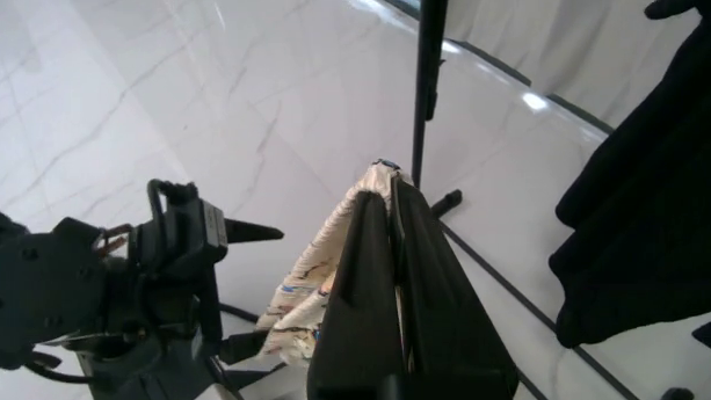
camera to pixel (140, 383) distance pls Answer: 0.51 m
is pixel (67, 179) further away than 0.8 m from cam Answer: yes
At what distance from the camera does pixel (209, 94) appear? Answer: 1.54 m
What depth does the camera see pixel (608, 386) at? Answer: 0.88 m
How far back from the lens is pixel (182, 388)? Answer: 0.49 m
